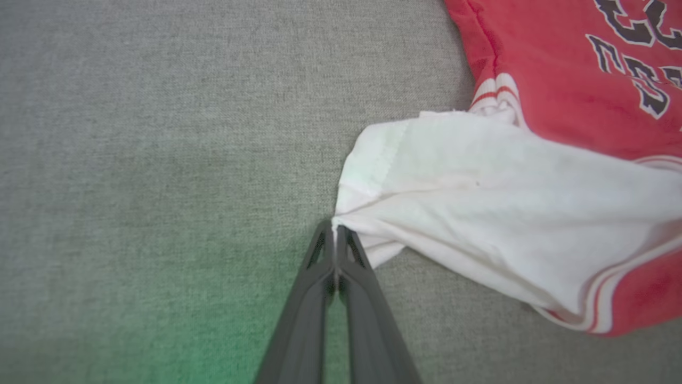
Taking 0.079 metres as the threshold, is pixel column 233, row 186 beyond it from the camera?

Yep.

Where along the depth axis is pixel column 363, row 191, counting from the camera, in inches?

Roughly 4.0 inches.

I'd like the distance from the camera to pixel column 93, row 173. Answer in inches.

Roughly 3.8 inches.

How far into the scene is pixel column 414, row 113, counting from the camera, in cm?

Roughly 11.6 centimetres.

